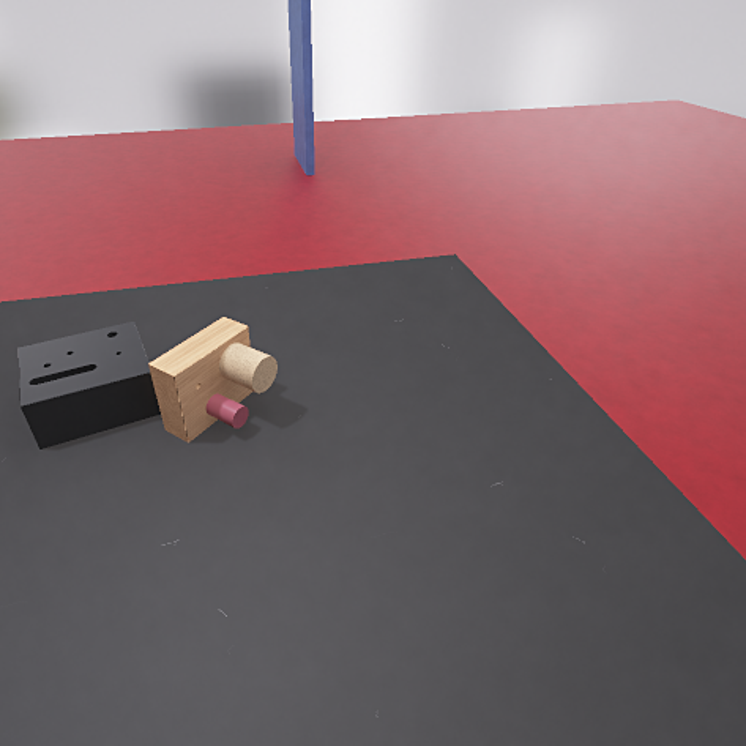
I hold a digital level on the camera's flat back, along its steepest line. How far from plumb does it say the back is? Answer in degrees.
37

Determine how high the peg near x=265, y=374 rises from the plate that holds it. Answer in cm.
3.9

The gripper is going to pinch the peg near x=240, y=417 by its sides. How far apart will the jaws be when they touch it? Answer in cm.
2.1

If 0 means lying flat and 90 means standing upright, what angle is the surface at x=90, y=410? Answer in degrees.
90

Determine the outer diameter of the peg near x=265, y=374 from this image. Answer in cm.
3.5

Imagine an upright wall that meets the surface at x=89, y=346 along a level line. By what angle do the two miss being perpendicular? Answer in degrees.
0

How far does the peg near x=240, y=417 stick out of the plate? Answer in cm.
3.3

